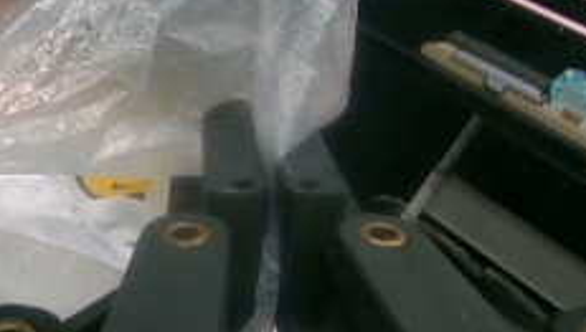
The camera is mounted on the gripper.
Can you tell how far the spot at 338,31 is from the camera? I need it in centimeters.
10.0
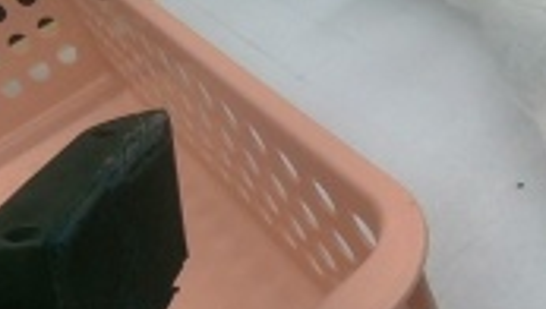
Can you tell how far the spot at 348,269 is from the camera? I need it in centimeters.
16.3
